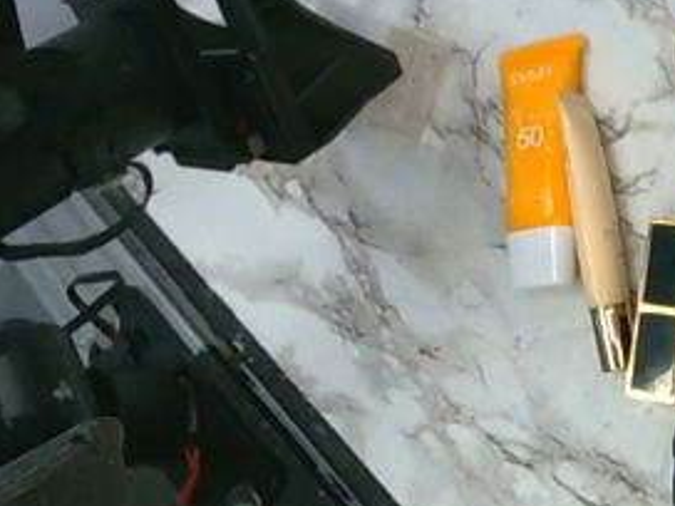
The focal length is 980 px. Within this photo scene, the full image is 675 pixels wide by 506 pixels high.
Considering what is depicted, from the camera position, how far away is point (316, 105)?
0.425 metres

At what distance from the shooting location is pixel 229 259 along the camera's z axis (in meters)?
0.617

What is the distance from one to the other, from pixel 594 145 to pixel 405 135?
4.88 inches

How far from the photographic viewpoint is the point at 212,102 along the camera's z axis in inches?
15.70

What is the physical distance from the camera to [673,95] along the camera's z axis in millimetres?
415

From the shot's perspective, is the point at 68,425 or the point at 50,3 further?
the point at 50,3

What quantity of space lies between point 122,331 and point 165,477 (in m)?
0.109

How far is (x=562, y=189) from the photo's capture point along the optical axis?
1.413 feet

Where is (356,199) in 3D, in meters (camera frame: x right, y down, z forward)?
(0.012, -0.029, 0.544)

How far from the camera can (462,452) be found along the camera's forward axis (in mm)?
481

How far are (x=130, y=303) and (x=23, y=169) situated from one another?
319 mm

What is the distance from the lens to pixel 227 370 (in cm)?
61.1

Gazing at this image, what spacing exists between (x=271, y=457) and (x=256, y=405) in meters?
0.035

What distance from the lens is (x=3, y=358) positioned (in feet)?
1.737

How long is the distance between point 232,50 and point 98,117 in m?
0.058

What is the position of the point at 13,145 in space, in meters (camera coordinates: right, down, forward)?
(-0.112, -0.037, 0.354)

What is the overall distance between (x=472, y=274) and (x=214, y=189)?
211 mm

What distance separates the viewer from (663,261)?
1.277 ft

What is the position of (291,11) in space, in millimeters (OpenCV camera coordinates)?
(-18, -99, 412)
